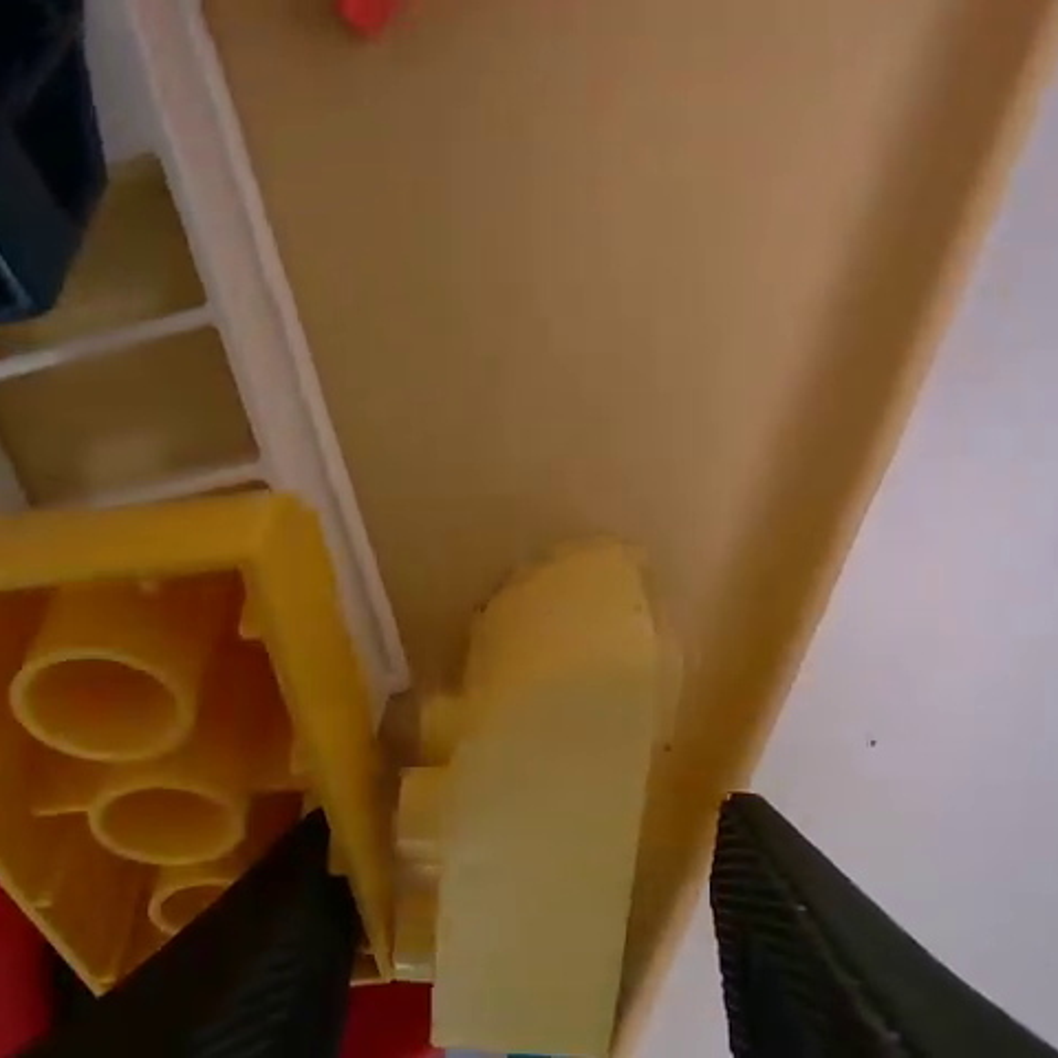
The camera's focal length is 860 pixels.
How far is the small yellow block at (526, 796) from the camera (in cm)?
7.8
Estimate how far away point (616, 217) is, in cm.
9.4
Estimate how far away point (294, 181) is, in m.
0.094
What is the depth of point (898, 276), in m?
0.095
